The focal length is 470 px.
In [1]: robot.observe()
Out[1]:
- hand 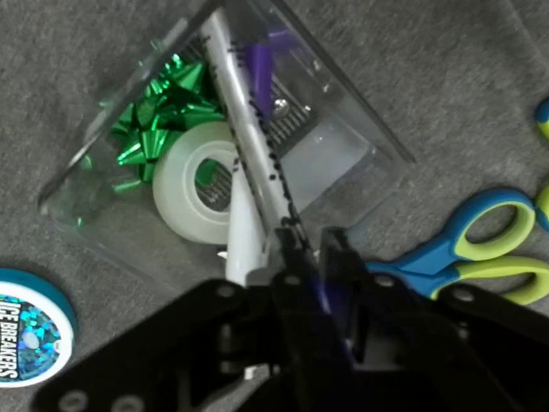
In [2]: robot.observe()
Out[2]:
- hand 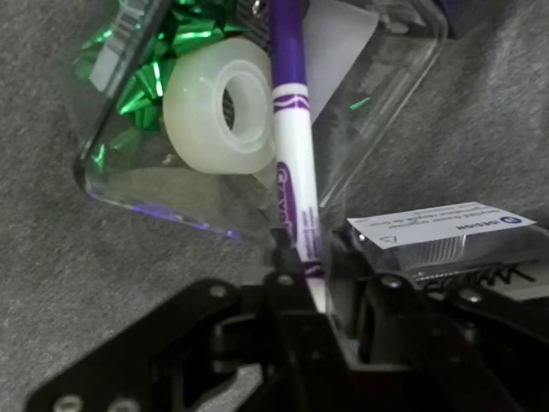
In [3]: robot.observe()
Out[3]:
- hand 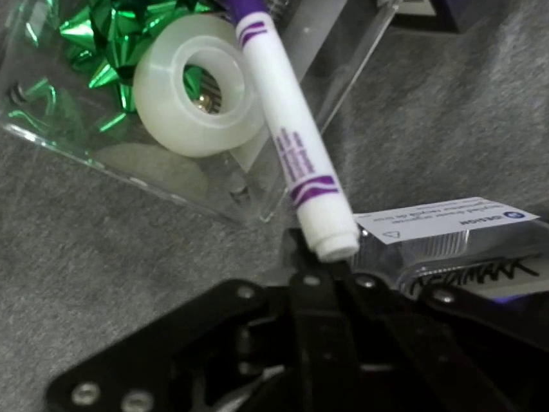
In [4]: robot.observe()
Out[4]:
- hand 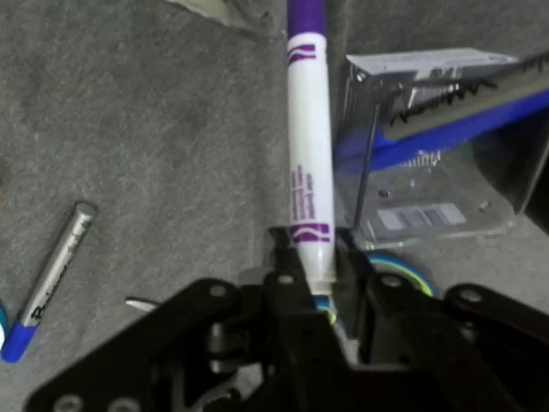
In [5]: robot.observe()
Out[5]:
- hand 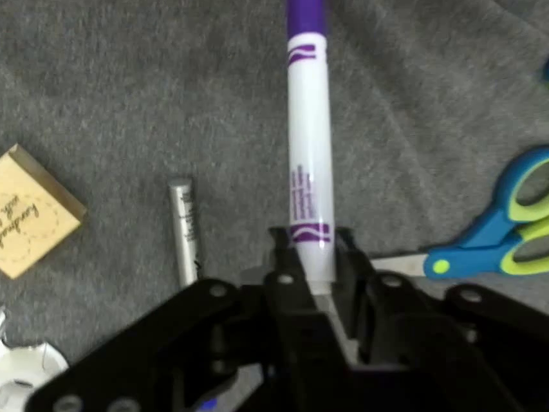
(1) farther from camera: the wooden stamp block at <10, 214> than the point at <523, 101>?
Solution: no
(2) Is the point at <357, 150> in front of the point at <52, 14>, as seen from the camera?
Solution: no
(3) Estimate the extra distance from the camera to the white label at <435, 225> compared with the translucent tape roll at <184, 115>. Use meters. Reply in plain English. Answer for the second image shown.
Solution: Looks like 0.062 meters.
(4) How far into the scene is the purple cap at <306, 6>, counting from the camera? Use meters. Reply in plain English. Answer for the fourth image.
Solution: Around 0.176 meters.
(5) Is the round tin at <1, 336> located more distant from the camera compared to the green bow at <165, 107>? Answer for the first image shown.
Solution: yes
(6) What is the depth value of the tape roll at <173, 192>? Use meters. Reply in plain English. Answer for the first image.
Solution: Its depth is about 0.214 meters.
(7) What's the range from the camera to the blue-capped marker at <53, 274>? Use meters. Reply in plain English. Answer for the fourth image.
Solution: Depth: 0.330 meters.
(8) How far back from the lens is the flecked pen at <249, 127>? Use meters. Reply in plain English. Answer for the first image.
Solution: The flecked pen at <249, 127> sits about 0.179 meters away.
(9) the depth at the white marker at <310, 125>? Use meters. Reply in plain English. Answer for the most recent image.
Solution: Approximately 0.167 meters.
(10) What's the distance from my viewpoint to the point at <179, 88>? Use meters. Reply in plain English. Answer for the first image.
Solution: 0.211 meters or so.
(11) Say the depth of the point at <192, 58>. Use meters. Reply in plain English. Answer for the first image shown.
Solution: The depth is 0.213 meters.
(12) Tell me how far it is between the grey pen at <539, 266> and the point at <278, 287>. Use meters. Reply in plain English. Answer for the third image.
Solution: Best guess: 0.113 meters.
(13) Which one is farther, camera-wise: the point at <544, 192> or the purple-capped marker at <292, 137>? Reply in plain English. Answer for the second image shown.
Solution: That's the point at <544, 192>.
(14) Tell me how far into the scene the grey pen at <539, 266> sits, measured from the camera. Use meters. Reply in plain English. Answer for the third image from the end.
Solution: Estimated at 0.189 meters.
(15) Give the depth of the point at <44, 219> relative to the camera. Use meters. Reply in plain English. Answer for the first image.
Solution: Its depth is about 0.245 meters.
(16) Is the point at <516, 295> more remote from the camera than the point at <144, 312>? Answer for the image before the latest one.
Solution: yes
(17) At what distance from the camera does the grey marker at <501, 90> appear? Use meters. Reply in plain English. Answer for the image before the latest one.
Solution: It's about 0.212 meters away.
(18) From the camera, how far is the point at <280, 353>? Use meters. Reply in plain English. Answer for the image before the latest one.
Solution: I'd say 0.098 meters.
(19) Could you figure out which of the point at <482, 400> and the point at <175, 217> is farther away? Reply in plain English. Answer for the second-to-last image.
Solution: The point at <175, 217>, it's more distant.
